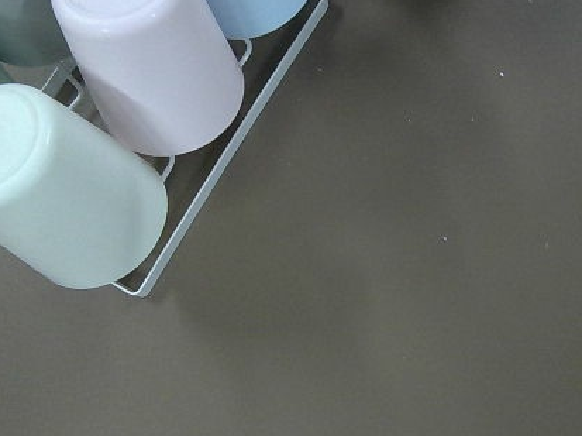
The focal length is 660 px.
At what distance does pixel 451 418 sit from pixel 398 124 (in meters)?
0.18

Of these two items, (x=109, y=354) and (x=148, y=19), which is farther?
(x=109, y=354)

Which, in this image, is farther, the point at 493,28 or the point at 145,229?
the point at 493,28

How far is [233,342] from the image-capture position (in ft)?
1.30

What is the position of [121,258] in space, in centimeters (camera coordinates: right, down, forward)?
(-8.0, 1.9, 31.6)

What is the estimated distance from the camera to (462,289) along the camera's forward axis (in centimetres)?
38.1

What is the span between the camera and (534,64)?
1.322 ft

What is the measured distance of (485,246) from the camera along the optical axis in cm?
38.4

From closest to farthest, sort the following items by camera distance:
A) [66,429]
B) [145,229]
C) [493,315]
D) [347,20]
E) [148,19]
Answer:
1. [148,19]
2. [145,229]
3. [493,315]
4. [66,429]
5. [347,20]

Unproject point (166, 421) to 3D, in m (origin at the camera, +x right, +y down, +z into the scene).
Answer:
(-0.073, 0.120, 0.391)

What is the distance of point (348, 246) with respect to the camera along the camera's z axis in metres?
0.40

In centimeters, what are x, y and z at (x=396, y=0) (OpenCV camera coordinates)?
(6.9, -14.2, 42.6)

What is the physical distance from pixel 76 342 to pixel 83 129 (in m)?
0.17

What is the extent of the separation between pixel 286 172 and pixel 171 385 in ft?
0.48

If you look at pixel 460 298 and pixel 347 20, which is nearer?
pixel 460 298

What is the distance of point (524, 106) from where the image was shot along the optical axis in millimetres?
398

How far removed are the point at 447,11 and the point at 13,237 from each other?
0.29m

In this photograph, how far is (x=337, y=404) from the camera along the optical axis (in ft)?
1.24

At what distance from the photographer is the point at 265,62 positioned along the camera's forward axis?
0.42m

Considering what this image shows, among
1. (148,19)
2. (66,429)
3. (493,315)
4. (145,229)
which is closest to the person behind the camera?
(148,19)

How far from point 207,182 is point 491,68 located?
0.626ft

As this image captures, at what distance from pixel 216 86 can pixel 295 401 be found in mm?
186

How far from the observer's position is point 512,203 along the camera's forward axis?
1.270 feet
